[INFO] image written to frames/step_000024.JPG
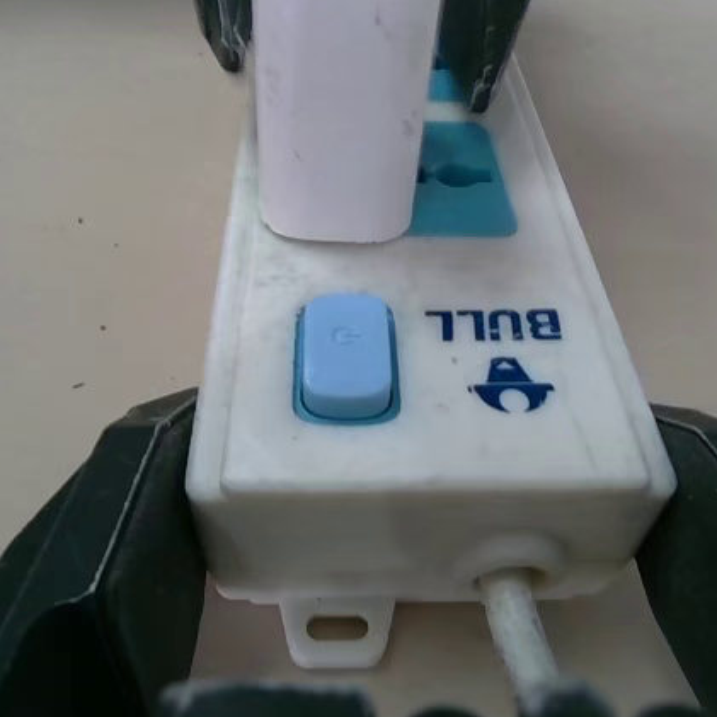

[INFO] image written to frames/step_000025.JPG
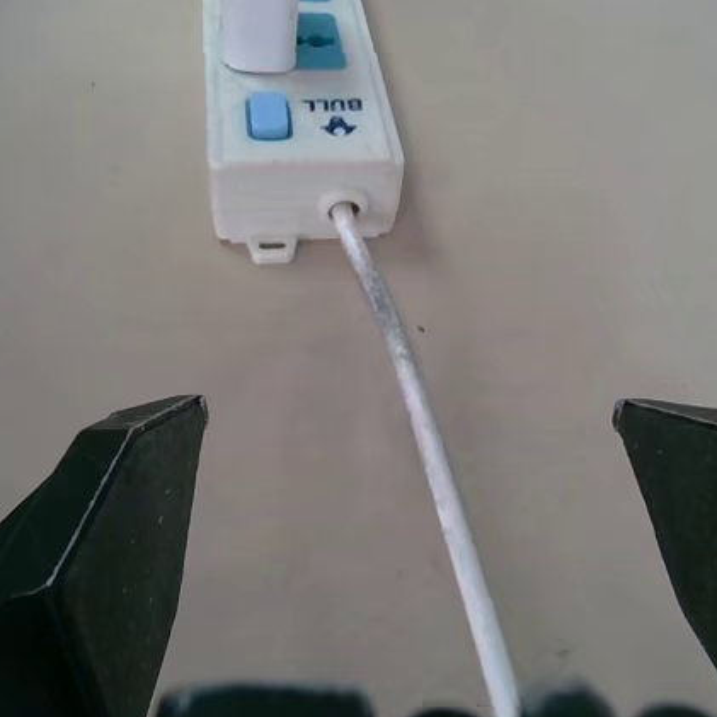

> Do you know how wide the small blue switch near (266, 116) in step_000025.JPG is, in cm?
1.2 cm
